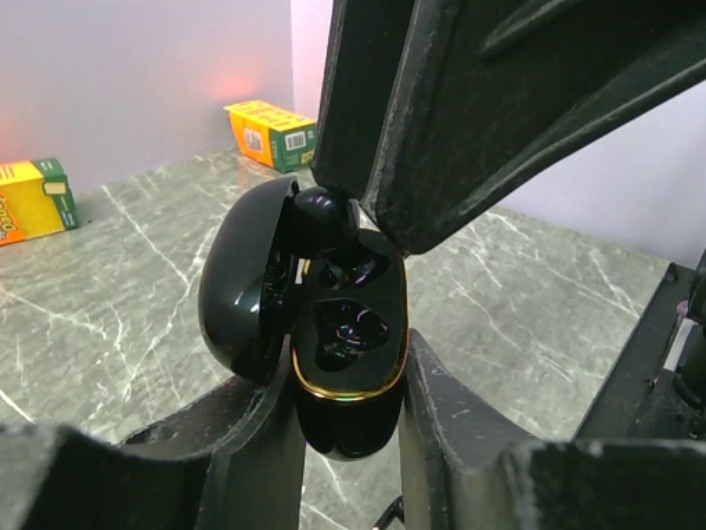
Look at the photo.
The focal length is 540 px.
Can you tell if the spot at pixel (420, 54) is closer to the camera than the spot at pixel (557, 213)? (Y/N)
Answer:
Y
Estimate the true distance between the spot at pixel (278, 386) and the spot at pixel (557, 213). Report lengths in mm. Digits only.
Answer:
737
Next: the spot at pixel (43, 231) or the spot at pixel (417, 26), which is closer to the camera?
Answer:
spot at pixel (417, 26)
